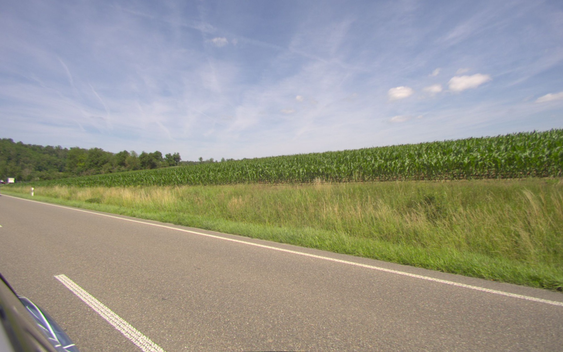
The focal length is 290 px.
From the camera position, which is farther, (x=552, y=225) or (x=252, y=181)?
(x=252, y=181)

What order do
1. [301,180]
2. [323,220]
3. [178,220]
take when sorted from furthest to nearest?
[301,180]
[178,220]
[323,220]

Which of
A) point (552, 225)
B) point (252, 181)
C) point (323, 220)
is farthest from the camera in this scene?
point (252, 181)

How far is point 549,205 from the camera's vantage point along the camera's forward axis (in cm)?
646

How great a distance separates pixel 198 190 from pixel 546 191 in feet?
46.2

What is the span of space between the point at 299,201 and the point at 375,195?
263 cm

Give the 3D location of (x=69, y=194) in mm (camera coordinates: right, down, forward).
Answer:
(-19807, 1825, 27928)

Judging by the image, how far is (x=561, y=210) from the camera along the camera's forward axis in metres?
6.38

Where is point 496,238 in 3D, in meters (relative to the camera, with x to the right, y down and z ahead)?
(4.52, 1.28, 6.03)

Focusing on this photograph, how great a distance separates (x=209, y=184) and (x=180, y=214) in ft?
24.2

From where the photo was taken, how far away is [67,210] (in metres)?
16.5

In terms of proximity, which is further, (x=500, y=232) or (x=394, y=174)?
(x=394, y=174)

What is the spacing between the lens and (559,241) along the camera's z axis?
5.57 meters

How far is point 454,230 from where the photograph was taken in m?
7.06

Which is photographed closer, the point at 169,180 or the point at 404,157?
the point at 404,157

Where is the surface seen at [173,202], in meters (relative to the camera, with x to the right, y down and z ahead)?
(-5.22, 1.36, 14.77)

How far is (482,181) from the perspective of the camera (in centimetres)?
893

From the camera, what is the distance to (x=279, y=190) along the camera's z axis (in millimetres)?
12543

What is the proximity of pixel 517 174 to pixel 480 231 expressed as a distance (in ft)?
14.4

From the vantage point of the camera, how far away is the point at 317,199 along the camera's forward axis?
1031cm

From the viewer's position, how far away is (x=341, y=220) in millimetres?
8304

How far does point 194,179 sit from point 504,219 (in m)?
16.4

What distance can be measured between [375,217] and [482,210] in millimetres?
2505
